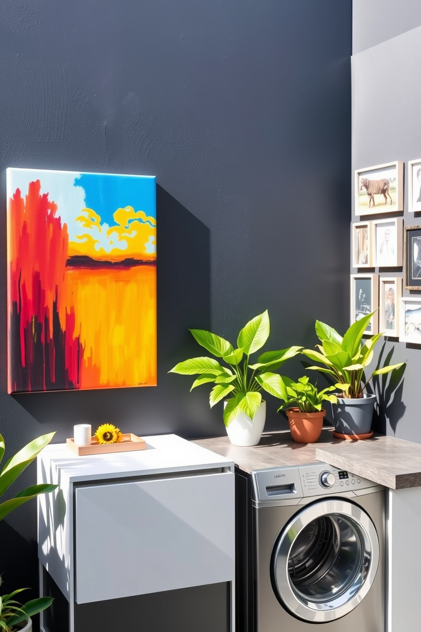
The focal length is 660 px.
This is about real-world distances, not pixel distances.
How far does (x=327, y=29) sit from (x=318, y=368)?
5.43 ft

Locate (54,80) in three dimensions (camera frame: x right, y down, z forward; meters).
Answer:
(-0.63, -0.96, 2.70)

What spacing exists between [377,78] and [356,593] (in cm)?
224

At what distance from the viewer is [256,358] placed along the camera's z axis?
10.2 feet

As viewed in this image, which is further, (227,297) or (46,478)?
(227,297)

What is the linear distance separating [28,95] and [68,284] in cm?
77

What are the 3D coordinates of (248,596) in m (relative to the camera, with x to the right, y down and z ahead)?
(0.14, 1.02, 2.42)

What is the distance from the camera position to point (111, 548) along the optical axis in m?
2.19

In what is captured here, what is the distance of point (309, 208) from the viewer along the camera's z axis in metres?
3.21

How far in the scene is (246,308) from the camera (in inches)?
121

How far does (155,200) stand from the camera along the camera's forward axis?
2.81m

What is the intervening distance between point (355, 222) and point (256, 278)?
602 millimetres

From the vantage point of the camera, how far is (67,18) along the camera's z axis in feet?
8.92

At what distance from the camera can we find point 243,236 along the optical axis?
3.07 m

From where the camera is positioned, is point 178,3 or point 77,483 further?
point 178,3

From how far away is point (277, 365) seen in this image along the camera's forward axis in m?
2.98

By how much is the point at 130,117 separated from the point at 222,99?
46 centimetres

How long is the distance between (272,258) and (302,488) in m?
1.15

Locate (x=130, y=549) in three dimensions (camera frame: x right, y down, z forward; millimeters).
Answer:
(-270, 784, 2219)

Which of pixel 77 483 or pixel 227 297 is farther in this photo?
pixel 227 297

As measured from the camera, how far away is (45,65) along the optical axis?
2.68 metres
